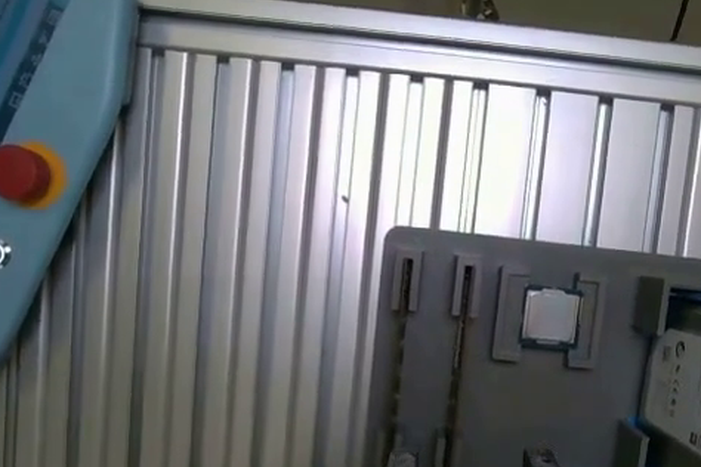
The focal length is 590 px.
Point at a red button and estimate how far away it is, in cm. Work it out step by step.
Position in the image: (18, 173)
Edges: (17, 145), (17, 201)
Size in the image = 201 − 145 = 56 px
Real size ≈ 3.0 cm
Distance from the camera = focal length × real size ÷ size in the image = 590 × 3.0 ÷ 56 = 31.6 cm
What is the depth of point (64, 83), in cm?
32.3
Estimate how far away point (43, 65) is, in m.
0.323
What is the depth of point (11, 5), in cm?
32.1
